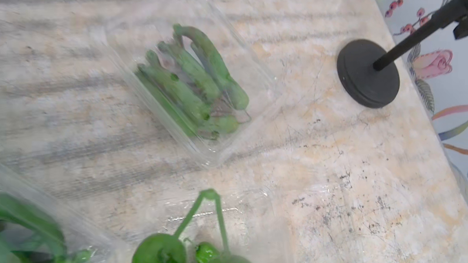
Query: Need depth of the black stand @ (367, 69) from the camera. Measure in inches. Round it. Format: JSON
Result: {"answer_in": 16}
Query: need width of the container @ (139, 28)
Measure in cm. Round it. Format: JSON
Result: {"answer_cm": 22}
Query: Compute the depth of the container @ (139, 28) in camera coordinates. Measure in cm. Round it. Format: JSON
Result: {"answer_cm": 33}
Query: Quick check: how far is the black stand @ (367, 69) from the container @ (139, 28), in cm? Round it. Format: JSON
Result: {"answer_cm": 34}
